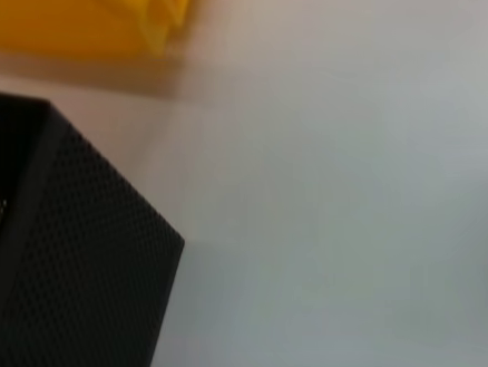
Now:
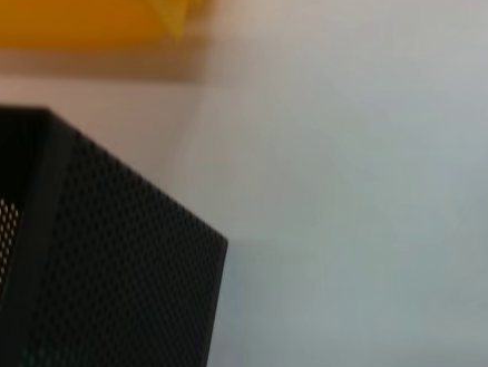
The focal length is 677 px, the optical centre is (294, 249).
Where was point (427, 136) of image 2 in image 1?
[370, 170]
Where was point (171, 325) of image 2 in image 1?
[125, 313]
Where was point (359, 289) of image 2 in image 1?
[297, 298]
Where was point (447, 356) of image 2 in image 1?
[368, 364]
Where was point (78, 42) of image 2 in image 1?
[64, 50]
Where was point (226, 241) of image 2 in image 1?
[183, 241]
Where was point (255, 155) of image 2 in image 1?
[217, 170]
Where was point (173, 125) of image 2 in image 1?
[144, 135]
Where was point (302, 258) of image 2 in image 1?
[250, 266]
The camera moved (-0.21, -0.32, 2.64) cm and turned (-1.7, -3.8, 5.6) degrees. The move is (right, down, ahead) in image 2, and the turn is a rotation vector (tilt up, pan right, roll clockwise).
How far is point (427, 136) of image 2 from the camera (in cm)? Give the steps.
In image 1: (370, 170)
Lens distortion: small
Without the rotation = (370, 170) rotated by (1.7, 3.8, -5.6) degrees = (407, 139)
Parallax in x = 407 - 427 = -20 px
Pixels from centre = 407 - 294 = 113 px
Depth = (focal length * move right - pixels from centre * move ahead) / parallax = (677 * (-0.21) - 113 * 2.64) / (-20) = (-142.17 - 298.32) / (-20) = -440.49 / (-20) = 22.0 cm
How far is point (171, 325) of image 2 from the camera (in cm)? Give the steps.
In image 1: (125, 313)
Lens distortion: small
Without the rotation = (125, 313) rotated by (1.7, 3.8, -5.6) degrees = (178, 306)
Parallax in y = 306 - 325 = -19 px
Pixels from centre = 306 - 249 = 57 px
Depth = (focal length * move down - pixels from centre * move ahead) / parallax = (677 * (-0.32) - 57 * 2.64) / (-19) = (-216.64 - 150.48) / (-19) = -367.12 / (-19) = 19.3 cm
